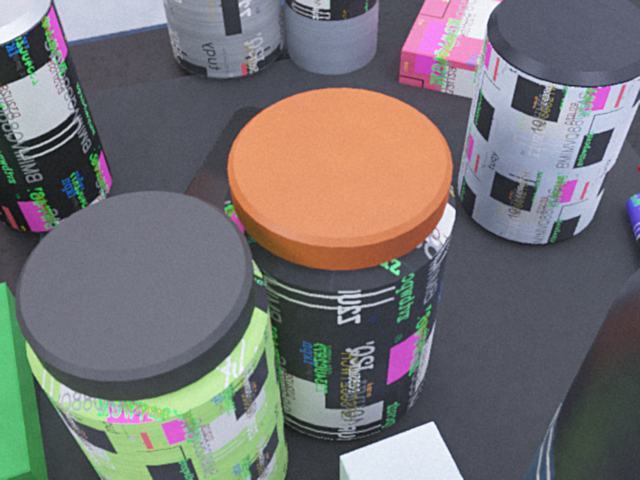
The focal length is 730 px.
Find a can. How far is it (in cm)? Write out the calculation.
Pixel: (549, 115)
Edges: (472, 103), (626, 131)
Size in pixels = √((626 - 472)² + (131 - 103)²) = 157 px
Real size ≈ 7.0 cm
Depth = focal length · real size / size in pixels = 730 · 7.0 / 157 = 32.5 cm
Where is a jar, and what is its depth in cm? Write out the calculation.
Pixel: (156, 340)
Edges: (29, 359), (270, 327)
Size in pixels = √((270 - 29)² + (359 - 327)²) = 243 px
Real size ≈ 6.9 cm
Depth = focal length · real size / size in pixels = 730 · 6.9 / 243 = 20.7 cm
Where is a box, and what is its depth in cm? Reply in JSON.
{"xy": [446, 46], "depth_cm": 44.9}
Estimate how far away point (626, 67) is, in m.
0.299
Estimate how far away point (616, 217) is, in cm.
39.2
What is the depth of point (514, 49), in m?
0.308
